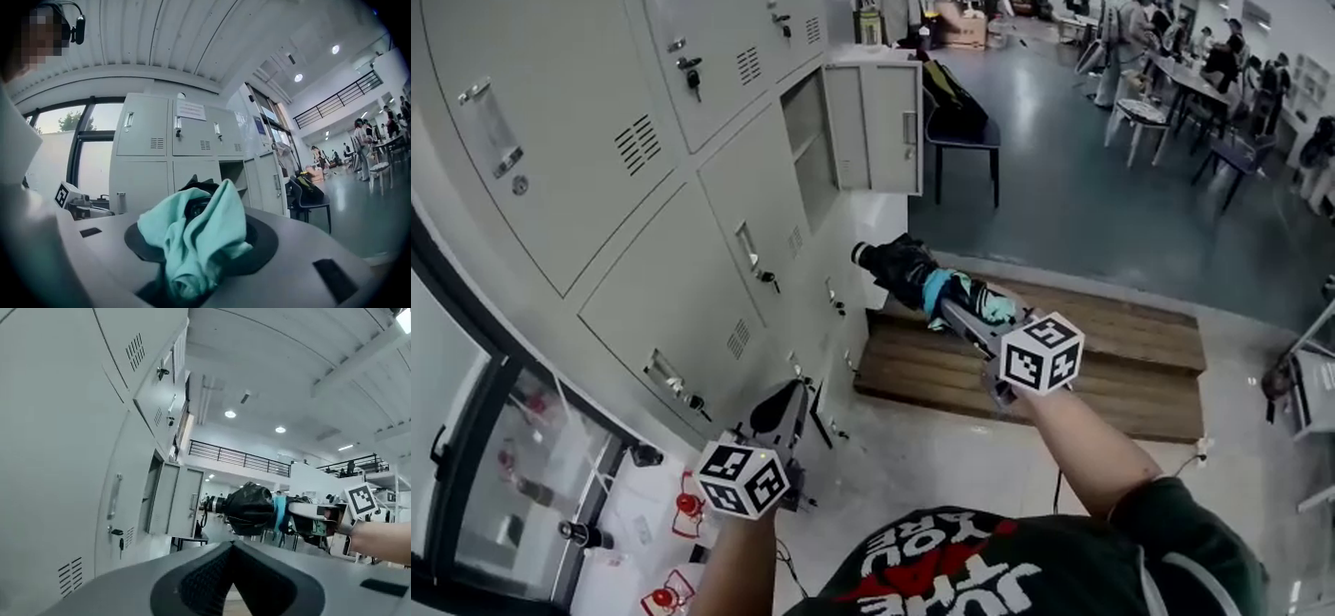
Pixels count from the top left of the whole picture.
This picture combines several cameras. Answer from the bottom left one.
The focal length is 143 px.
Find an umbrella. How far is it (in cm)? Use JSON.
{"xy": [251, 509], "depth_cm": 32.5}
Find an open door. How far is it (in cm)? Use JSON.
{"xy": [177, 501], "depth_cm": 81.5}
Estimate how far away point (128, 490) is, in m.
0.382
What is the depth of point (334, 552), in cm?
25.6
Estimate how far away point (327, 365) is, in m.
1.284
